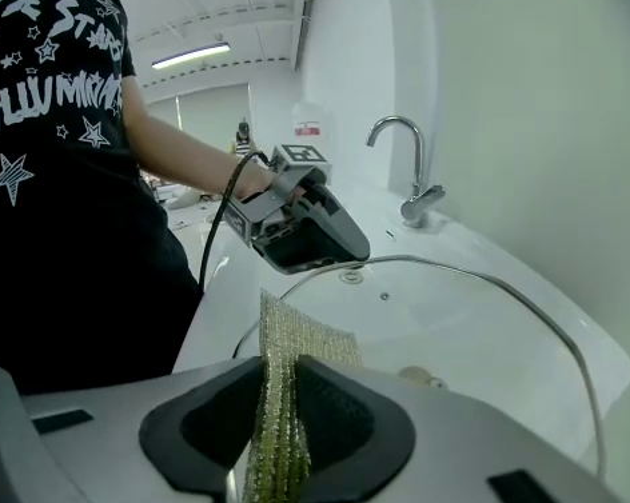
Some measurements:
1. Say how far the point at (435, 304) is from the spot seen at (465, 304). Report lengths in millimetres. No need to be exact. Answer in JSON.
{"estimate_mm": 56}
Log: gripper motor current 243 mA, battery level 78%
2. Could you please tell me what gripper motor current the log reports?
243 mA
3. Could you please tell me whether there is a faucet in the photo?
Yes, there is a metal faucet on the right side.
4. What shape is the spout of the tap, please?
The spout is curved like an upside-down hook.
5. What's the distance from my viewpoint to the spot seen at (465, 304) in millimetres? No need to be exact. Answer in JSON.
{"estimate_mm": 295}
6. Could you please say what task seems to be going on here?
Cleaning a sink
